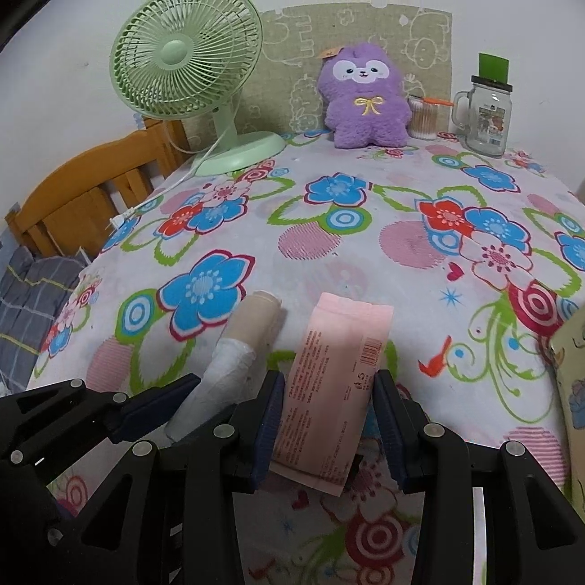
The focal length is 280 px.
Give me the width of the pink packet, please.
Approx. 3.7 cm.
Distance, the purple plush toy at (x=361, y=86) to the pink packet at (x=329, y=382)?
Approx. 43.1 cm.
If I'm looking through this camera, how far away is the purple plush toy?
Approx. 32.4 cm.
